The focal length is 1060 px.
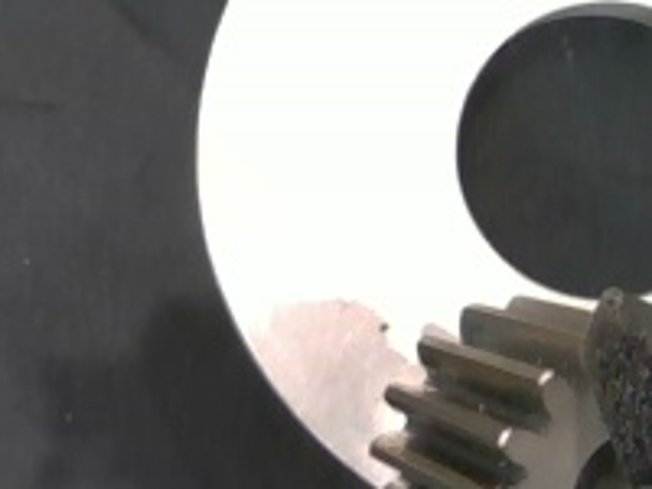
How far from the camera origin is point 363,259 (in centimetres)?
18.8

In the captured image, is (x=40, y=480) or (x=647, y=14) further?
(x=647, y=14)

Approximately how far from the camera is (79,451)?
0.182 meters

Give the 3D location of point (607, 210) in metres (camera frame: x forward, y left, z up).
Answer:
(0.203, -0.048, 0.005)

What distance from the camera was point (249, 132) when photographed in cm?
18.6

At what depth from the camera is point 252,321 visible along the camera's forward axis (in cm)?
18.4

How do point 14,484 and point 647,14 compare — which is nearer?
point 14,484

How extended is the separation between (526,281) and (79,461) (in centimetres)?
8.3

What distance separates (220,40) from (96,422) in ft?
0.228

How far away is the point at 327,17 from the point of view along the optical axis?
0.190 meters

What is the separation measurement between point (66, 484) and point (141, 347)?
0.028 meters

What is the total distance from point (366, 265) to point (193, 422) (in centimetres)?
4.0

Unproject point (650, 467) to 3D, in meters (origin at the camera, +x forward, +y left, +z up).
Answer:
(0.119, -0.033, -0.024)

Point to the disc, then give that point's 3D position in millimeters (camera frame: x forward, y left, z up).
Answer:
(347, 102), at (190, -3, 24)

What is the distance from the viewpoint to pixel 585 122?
0.204m

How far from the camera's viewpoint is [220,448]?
186mm

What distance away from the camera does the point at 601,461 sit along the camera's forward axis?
144mm
